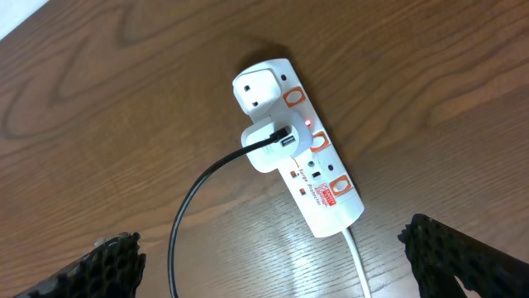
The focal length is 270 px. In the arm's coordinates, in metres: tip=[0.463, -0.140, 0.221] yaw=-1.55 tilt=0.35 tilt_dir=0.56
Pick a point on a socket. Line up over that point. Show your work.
Socket: pixel (306, 157)
Spot straight below the gripper: (295, 159)
Gap right in the image ≈ 0.010 m
Gap up in the image ≈ -0.001 m
Image right, in the arm's axes = (cos(yaw), sin(yaw)) = (cos(-1.55), sin(-1.55)) = (0.021, -1.000)
Image up, in the arm's axes = (-sin(yaw), cos(yaw)) = (1.000, 0.021)
Move = gap right · image right + gap up · image up = 0.010 · (0.021, -1.000) + (-0.001) · (1.000, 0.021) = (-0.001, -0.010) m
Target = tip + move = (0.463, -0.140) + (-0.001, -0.010) = (0.462, -0.150) m
Length of the move = √((-0.001)² + (-0.010)²) = 0.010 m
Lined up before the move (within 0.02 m)? 0.010 < 0.02, so yes
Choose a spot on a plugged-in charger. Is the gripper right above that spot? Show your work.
Plugged-in charger: pixel (263, 150)
Spot straight below the gripper: (295, 159)
Gap right in the image ≈ -0.032 m
Gap up in the image ≈ 0.011 m
Image right, in the arm's axes = (cos(yaw), sin(yaw)) = (cos(-1.55), sin(-1.55)) = (0.021, -1.000)
Image up, in the arm's axes = (-sin(yaw), cos(yaw)) = (1.000, 0.021)
Move = gap right · image right + gap up · image up = -0.032 · (0.021, -1.000) + 0.011 · (1.000, 0.021) = (0.010, 0.032) m
Target = tip + move = (0.463, -0.140) + (0.010, 0.032) = (0.473, -0.108) m
Length of the move = √(0.010² + 0.032²) = 0.034 m
Lined up (within 0.02 m)? 0.034 ≥ 0.02, so no
